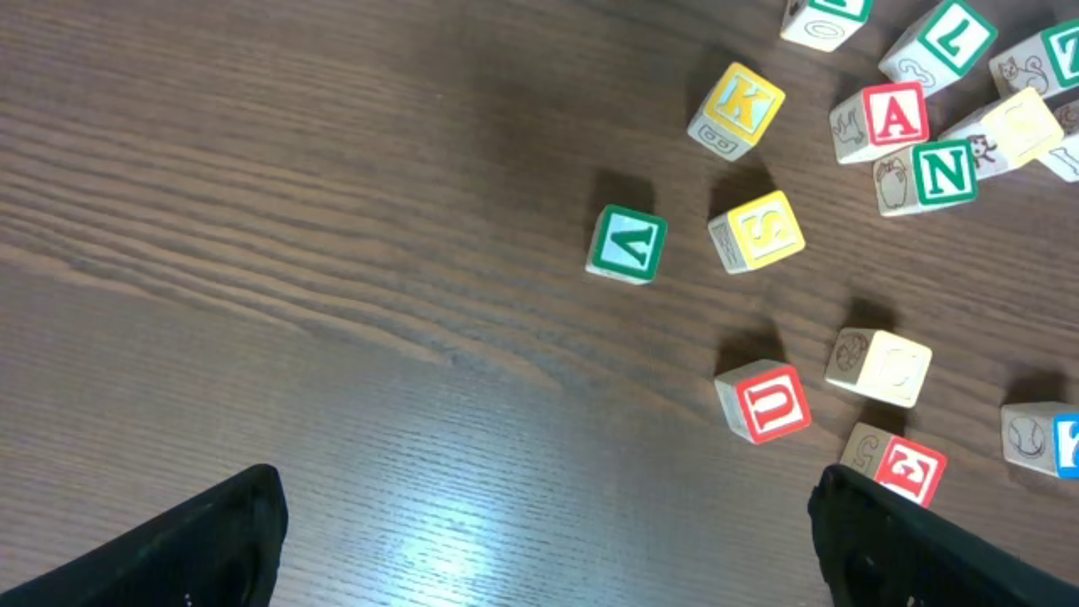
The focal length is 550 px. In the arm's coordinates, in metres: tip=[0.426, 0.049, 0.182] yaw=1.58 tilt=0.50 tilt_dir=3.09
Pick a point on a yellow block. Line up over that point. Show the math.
Yellow block: at (744, 103)
Going straight down, the gripper lands at: (528, 386)
Error right in the image ~ 0.100 m
Error up in the image ~ 0.138 m
Image right, in the arm's axes = (cos(yaw), sin(yaw)) = (cos(1.58), sin(1.58)) = (-0.009, 1.000)
Image up, in the arm's axes = (-sin(yaw), cos(yaw)) = (-1.000, -0.009)
Move = error right * image right + error up * image up = 0.100 * (-0.009, 1.000) + 0.138 * (-1.000, -0.009) = (-0.139, 0.099) m
Goal = tip + move = (0.426, 0.049) + (-0.139, 0.099) = (0.287, 0.148) m
Distance to move = sqrt((-0.139)**2 + 0.099**2) = 0.171 m
Lined up before the move (within 0.02 m)? 0.171 >= 0.02, so no
